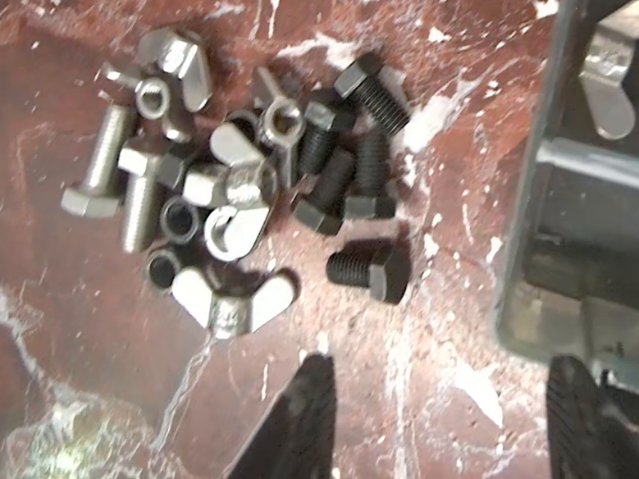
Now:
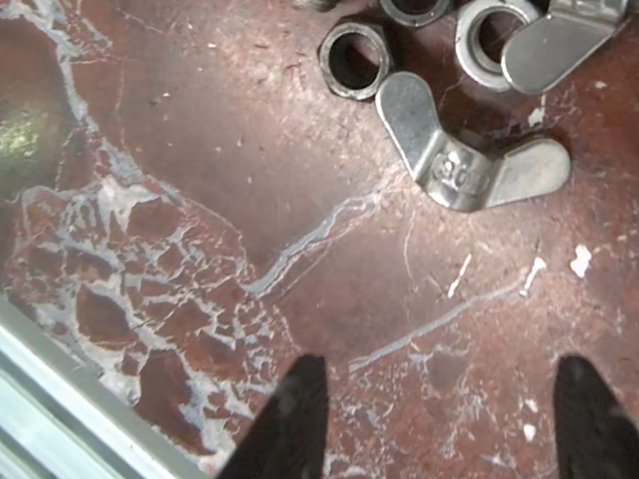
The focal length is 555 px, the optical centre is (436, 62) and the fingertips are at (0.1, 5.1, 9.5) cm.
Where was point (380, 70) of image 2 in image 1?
[176, 272]
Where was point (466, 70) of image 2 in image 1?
[215, 256]
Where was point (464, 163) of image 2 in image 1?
[231, 307]
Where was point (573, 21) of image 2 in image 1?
[248, 211]
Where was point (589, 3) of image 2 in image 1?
[248, 199]
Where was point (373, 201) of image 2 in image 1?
[206, 353]
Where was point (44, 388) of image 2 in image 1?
out of view
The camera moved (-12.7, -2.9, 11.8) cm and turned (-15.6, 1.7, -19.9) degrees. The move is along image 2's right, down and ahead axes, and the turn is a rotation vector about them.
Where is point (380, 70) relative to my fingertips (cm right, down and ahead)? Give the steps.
Match in image 1: (176, 272)
Lens distortion: small
Without the rotation = (176, 272) rotated by (15.6, -1.7, 19.9) degrees = (138, 18)
Parallax in x = 138 - 380 = -242 px
Pixels from centre = 138 - 436 = -298 px
Depth = (focal length * move right - pixels from centre * move ahead) / parallax = (555 * (-12.7) - (-298) * 11.8) / (-242) = (-7048.5 - (-3516.4)) / (-242) = -3532.1 / (-242) = 14.6 cm
Right of the camera = (x - centre x) * depth / focal length = (380 - 436) * 14.6 / 555 = -1.5 cm
Down from the camera = (y - centre y) * depth / focal length = (70 - 62) * 14.6 / 555 = 0.2 cm
From the fingertips = (right, down, depth) - fingertips = (-1.5, 0.2, 14.6) - (0.1, 5.1, 9.5) = (-1.6, -4.9, 5.1) cm
Would closing now pinch that exact spot? no
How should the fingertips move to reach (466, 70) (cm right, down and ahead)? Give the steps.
Match in image 1: (215, 256)
Lens distortion: small
Without the rotation = (215, 256) rotated by (15.6, -1.7, 19.9) degrees = (178, 16)
Parallax in x = 178 - 466 = -288 px
Pixels from centre = 178 - 436 = -258 px
Depth = (focal length * move right - pixels from centre * move ahead) / parallax = (555 * (-12.7) - (-258) * 11.8) / (-288) = (-7048.5 - (-3044.4)) / (-288) = -4004.1 / (-288) = 13.9 cm
Right of the camera = (x - centre x) * depth / focal length = (466 - 436) * 13.9 / 555 = 0.8 cm
Down from the camera = (y - centre y) * depth / focal length = (70 - 62) * 13.9 / 555 = 0.2 cm
From the fingertips = (right, down, depth) - fingertips = (0.8, 0.2, 13.9) - (0.1, 5.1, 9.5) = (0.7, -4.9, 4.4) cm
Would closing now pinch that exact spot? no
